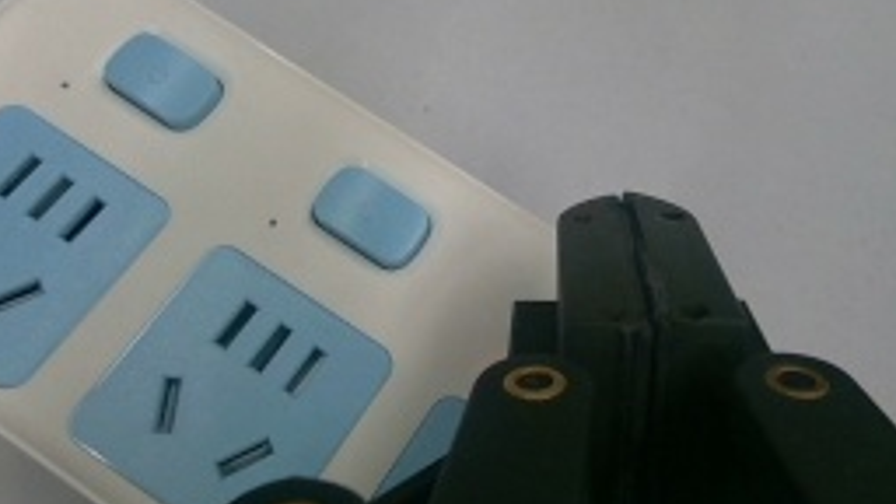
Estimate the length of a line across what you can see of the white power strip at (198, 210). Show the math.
True size: about 6.9 cm
Endpoints: (29, 451), (297, 70)
Size in pixels = sqrt((297 - 29)^2 + (451 - 70)^2) = 466 px
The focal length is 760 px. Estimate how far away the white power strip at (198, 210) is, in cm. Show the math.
Distance = focal length * true size / size in pixels = 760 * 6.9 / 466 = 11.3 cm
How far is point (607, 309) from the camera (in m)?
0.080
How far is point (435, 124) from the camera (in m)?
0.163
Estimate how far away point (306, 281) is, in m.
0.118
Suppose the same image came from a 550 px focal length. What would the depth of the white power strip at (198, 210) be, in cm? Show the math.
Distance = focal length * true size / size in pixels = 550 * 6.9 / 466 = 8.1 cm
